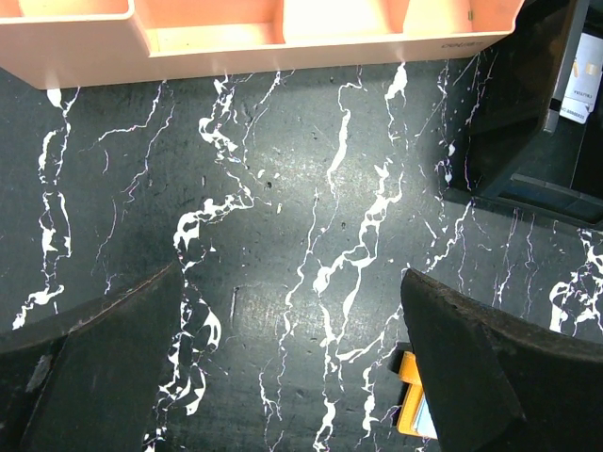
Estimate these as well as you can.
The z-distance from the camera to the point at (352, 322) is 28.8 cm.
The z-distance from the camera to the point at (188, 185) is 26.0 cm.
The z-distance from the camera to the point at (227, 422) is 27.5 cm.
The z-distance from the camera to the point at (499, 67) is 28.8 cm.
The z-distance from the camera to the point at (263, 177) is 26.9 cm.
